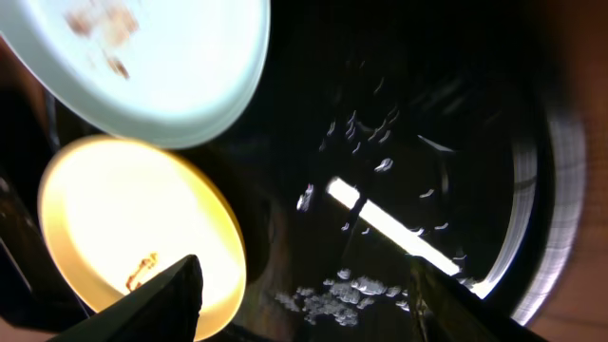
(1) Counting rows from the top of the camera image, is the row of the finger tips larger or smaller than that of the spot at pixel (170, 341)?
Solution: smaller
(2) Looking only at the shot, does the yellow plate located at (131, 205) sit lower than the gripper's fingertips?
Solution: no
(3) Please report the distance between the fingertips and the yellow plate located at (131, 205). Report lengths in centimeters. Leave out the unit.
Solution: 21.7
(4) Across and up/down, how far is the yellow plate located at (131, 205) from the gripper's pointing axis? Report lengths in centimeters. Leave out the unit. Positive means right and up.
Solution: (-14.4, -6.4)
